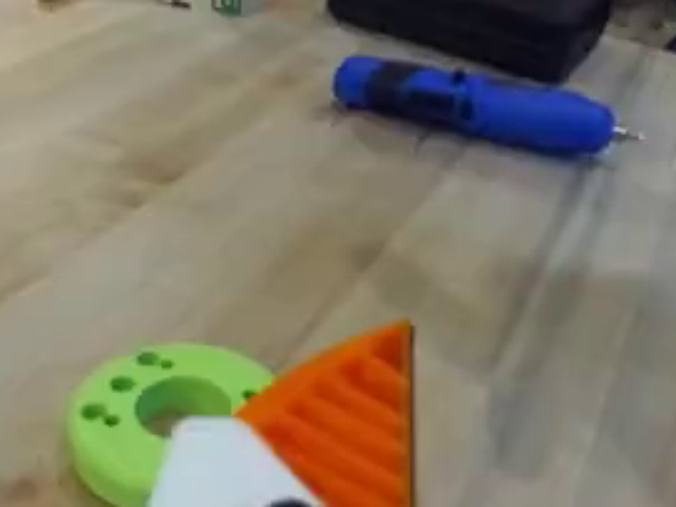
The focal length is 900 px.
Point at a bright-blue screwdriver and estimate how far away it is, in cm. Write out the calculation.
Pixel: (470, 103)
Edges: (475, 138), (487, 74)
Apparent span = sqrt((487 - 475)**2 + (138 - 74)**2) = 65 px
Real span ~ 4.7 cm
Distance = focal length * real span / apparent span = 900 * 4.7 / 65 = 65.1 cm
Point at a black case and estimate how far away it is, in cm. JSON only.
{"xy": [463, 1], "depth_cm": 77.6}
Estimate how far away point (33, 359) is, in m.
0.410
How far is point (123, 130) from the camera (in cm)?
60.1
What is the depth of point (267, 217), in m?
0.541
